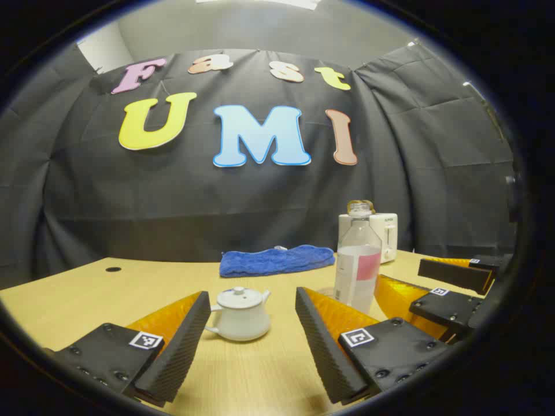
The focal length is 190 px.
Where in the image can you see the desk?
[82,300]

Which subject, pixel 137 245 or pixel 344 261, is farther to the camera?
pixel 137 245

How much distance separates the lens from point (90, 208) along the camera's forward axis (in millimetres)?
469

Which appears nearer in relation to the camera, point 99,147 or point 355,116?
point 99,147

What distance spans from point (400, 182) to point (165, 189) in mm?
1135

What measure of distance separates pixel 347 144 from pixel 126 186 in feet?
3.207

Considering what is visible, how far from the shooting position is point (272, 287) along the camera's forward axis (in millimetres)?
409

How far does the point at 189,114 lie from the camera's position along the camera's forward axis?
23.90 inches

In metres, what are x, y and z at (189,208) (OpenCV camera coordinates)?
(-0.309, 0.000, 0.599)

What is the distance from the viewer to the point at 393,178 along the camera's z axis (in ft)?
2.770

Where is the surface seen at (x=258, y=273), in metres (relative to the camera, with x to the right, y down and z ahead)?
(-0.050, 0.206, 0.486)

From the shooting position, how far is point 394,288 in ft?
0.349

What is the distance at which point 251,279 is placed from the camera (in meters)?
0.465

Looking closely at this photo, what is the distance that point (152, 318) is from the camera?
0.072 m

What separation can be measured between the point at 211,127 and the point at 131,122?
36.5 centimetres

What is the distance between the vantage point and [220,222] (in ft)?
2.061

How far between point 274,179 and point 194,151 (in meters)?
0.326

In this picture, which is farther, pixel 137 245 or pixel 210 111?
pixel 210 111
